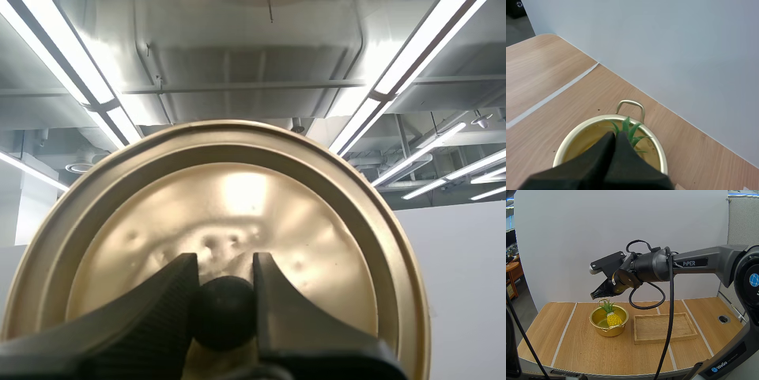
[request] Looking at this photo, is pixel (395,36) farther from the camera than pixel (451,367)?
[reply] Yes.
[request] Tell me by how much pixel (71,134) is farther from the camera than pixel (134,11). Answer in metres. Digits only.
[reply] 1.55
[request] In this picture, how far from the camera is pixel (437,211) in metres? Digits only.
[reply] 0.55
